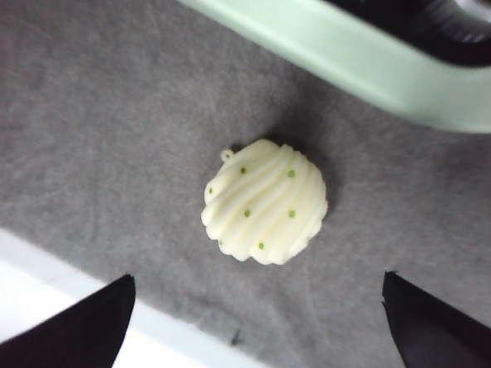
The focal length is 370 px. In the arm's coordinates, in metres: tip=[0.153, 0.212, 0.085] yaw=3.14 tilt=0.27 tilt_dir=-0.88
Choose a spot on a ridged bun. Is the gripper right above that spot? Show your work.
Ridged bun: at (266, 200)
Going straight down, the gripper lands at: (275, 252)
Offset right in the picture ≈ -0.004 m
Offset up in the picture ≈ 0.022 m
Picture right, in the arm's axes = (cos(yaw), sin(yaw)) = (cos(3.14), sin(3.14)) = (-1.000, 0.002)
Picture up, in the arm's axes = (-sin(yaw), cos(yaw)) = (-0.002, -1.000)
Move = offset right × picture right + offset up × picture up = -0.004 × (-1.000, 0.002) + 0.022 × (-0.002, -1.000) = (0.004, -0.022) m
New position = tip + move = (0.153, 0.212) + (0.004, -0.022) = (0.157, 0.190) m
Length of the move = √(0.004² + (-0.022)²) = 0.022 m
Lined up (within 0.02 m)? 0.022 ≥ 0.02, so no
